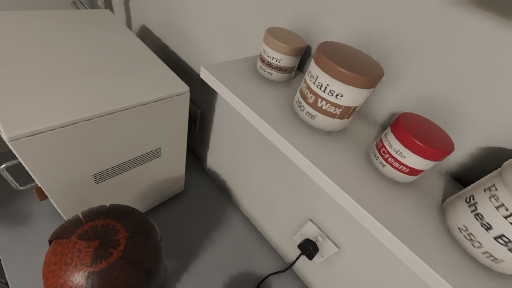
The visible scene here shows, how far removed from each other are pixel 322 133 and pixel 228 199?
0.544 m

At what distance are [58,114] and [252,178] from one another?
0.435 metres

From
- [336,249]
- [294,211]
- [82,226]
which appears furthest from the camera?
[294,211]

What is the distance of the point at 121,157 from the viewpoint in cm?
46.2

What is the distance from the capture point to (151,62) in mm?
491

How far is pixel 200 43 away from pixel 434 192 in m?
0.553

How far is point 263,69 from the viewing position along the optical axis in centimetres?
34.4

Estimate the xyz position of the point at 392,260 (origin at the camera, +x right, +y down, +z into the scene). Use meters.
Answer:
(0.249, 0.212, 0.417)

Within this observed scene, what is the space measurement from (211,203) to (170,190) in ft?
0.446

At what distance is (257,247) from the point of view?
2.245ft

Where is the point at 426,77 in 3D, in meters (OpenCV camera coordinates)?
(0.209, -0.081, 0.280)

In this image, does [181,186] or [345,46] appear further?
[181,186]

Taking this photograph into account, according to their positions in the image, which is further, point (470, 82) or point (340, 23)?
point (340, 23)

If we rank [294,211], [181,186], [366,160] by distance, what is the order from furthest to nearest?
[181,186]
[294,211]
[366,160]

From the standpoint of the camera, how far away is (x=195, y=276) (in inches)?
23.37

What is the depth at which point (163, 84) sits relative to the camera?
0.452 metres

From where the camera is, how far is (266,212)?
0.655 meters

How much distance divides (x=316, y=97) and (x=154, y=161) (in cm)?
42.6

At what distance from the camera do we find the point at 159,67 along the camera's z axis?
48.7 cm

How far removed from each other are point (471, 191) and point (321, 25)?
0.917ft

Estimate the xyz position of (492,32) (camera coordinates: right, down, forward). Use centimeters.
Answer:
(23.7, -11.2, 22.9)

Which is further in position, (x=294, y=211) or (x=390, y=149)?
(x=294, y=211)

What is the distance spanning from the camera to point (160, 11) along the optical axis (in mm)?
640
